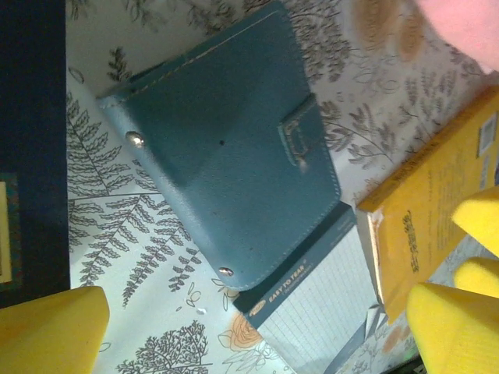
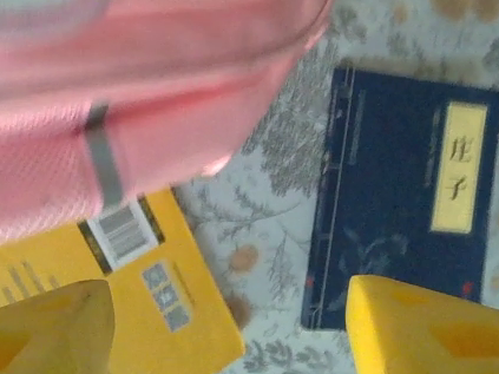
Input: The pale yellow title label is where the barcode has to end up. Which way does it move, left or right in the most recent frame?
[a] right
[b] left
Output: [a] right
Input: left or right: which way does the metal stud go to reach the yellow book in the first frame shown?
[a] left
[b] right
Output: [b] right
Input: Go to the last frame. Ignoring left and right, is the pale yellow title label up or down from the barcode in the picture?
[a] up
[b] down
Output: [a] up
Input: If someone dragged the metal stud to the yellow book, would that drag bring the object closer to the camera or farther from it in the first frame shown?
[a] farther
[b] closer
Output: [a] farther
